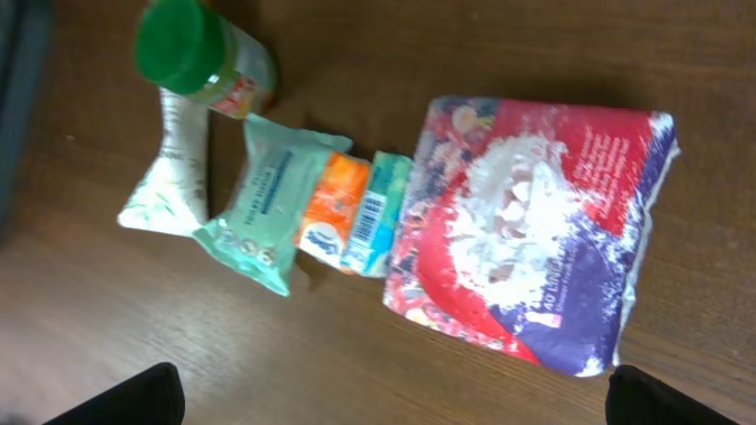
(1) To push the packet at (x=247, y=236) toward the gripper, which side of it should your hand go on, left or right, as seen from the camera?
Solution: left
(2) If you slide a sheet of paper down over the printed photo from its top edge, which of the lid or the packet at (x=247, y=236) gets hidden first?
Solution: the lid
